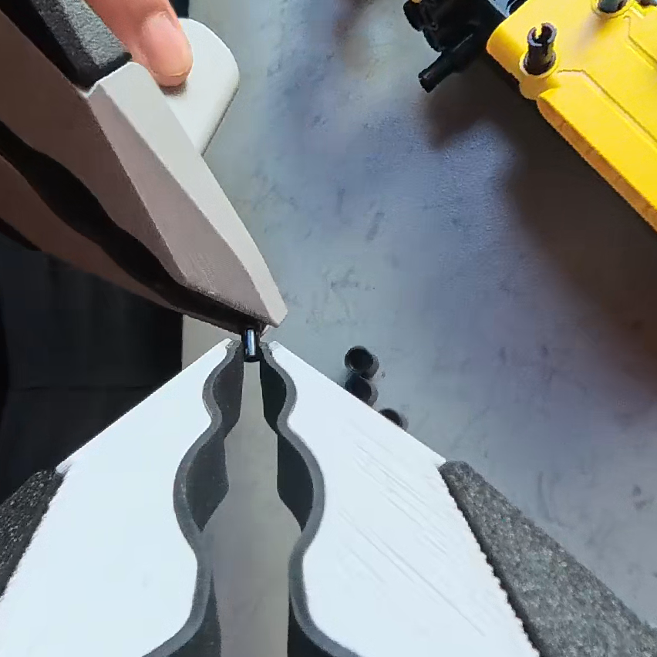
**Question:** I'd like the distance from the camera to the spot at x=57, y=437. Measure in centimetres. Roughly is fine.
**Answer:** 27 centimetres.

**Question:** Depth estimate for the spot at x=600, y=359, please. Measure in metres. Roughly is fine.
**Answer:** 0.16 metres.

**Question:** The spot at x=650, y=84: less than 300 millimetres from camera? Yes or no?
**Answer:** Yes.

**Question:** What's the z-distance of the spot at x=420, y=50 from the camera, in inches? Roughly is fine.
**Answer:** 7 inches.

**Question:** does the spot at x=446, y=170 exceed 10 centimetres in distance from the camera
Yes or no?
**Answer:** Yes.

